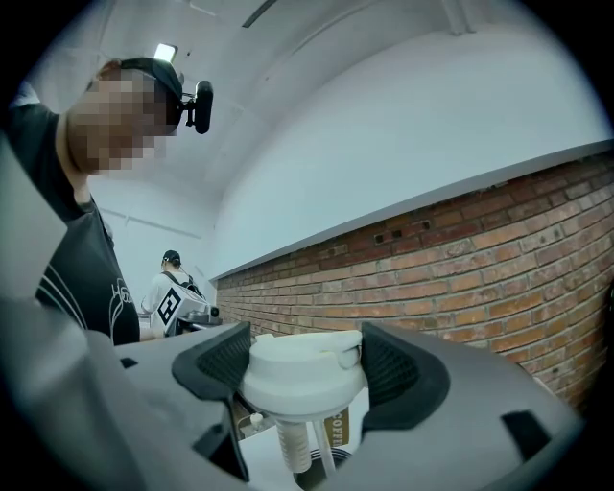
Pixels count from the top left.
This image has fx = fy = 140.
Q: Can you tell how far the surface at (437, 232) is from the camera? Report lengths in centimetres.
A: It's roughly 41.4 cm from the lens.
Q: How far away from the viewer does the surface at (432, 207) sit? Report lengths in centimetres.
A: It's 43.9 cm away.
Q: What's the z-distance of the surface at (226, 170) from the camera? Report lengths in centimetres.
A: Its depth is about 205.1 cm.
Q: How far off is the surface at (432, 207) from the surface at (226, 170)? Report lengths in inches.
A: About 105.2 in, straight-line.
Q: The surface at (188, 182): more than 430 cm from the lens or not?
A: no
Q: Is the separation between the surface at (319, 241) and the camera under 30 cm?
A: no
